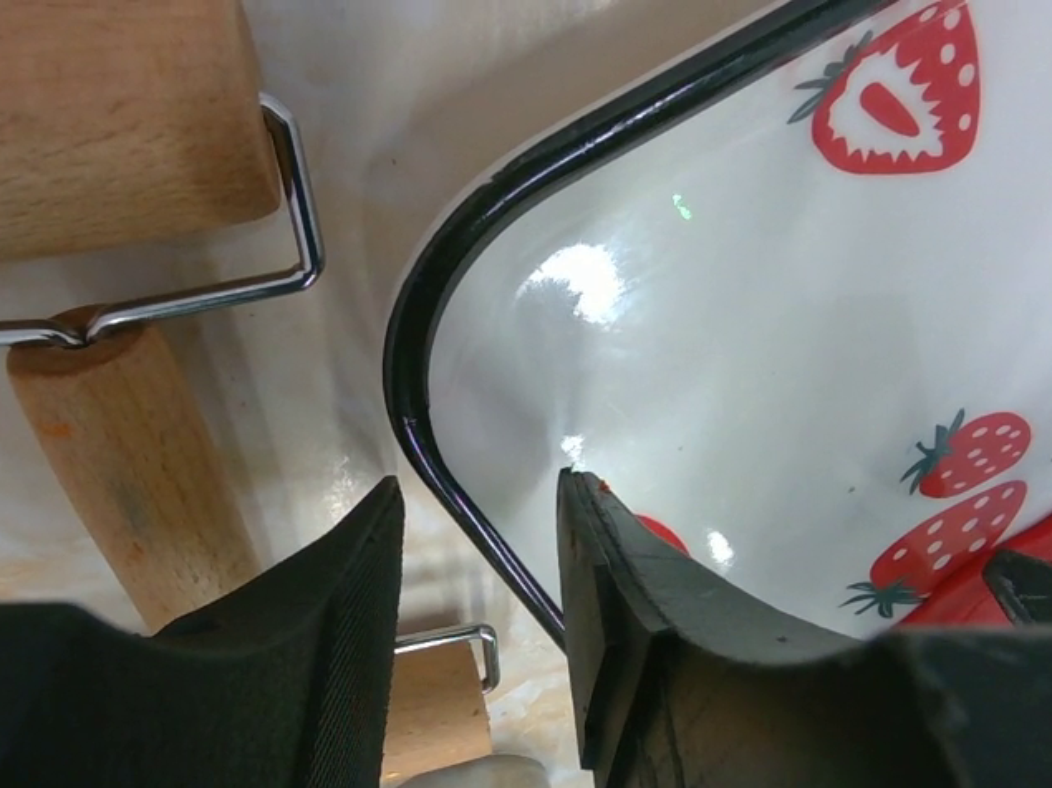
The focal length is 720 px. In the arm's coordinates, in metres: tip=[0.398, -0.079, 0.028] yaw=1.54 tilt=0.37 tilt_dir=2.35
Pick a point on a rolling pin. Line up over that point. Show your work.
Rolling pin: at (7, 131)
Spot straight below the gripper: (482, 468)
Offset right in the picture ≈ -0.058 m
Offset up in the picture ≈ 0.081 m
Picture right, in the arm's axes = (cos(yaw), sin(yaw)) = (cos(1.54), sin(1.54)) = (0.031, 1.000)
Picture up, in the arm's axes = (-sin(yaw), cos(yaw)) = (-1.000, 0.031)
Move = offset right * picture right + offset up * picture up = -0.058 * (0.031, 1.000) + 0.081 * (-1.000, 0.031) = (-0.083, -0.055) m
Goal = tip + move = (0.398, -0.079) + (-0.083, -0.055) = (0.315, -0.134) m
Length of the move = sqrt((-0.083)^2 + (-0.055)^2) = 0.100 m
Lined up before the move (within 0.02 m)? 0.100 >= 0.02, so no
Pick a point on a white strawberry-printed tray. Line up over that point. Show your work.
White strawberry-printed tray: at (822, 323)
Spot straight below the gripper: (482, 468)
Offset right in the picture ≈ 0.075 m
Offset up in the picture ≈ 0.025 m
Picture right, in the arm's axes = (cos(yaw), sin(yaw)) = (cos(1.54), sin(1.54)) = (0.031, 1.000)
Picture up, in the arm's axes = (-sin(yaw), cos(yaw)) = (-1.000, 0.031)
Move = offset right * picture right + offset up * picture up = 0.075 * (0.031, 1.000) + 0.025 * (-1.000, 0.031) = (-0.023, 0.076) m
Goal = tip + move = (0.398, -0.079) + (-0.023, 0.076) = (0.375, -0.003) m
Length of the move = sqrt((-0.023)^2 + 0.076^2) = 0.079 m
Lined up before the move (within 0.02 m)? 0.079 >= 0.02, so no
